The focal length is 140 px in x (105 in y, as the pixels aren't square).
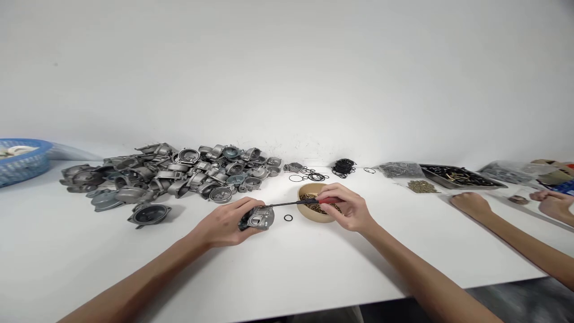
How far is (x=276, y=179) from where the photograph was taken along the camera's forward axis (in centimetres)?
51.7

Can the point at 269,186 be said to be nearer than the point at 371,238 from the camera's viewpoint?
No

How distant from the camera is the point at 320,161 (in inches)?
25.24

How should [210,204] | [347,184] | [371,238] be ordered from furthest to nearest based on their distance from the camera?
[347,184] → [210,204] → [371,238]

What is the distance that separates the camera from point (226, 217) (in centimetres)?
25.0

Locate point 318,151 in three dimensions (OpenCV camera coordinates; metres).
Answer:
(0.139, -0.055, 0.600)

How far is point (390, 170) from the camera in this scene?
64.9cm

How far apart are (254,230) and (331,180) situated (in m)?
0.380

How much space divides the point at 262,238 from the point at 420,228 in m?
0.445

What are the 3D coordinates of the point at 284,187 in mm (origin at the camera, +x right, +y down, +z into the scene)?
(-5, 123, 479)

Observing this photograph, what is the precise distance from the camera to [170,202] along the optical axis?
374mm

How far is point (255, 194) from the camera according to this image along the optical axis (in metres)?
0.434

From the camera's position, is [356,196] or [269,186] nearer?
[356,196]

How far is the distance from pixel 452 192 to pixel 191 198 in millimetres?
995

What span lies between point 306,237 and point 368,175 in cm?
48.8

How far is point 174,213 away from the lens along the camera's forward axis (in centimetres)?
33.8

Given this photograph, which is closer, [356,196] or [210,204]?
[356,196]

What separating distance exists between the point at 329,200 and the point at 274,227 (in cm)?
17.3

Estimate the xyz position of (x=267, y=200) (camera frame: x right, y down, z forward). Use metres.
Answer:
(-0.057, 0.156, 0.414)

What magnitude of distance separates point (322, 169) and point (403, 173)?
0.361m

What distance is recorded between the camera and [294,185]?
0.503 metres

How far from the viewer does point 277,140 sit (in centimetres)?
54.7

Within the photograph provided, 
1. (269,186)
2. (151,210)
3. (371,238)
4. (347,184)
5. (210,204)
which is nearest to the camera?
(371,238)
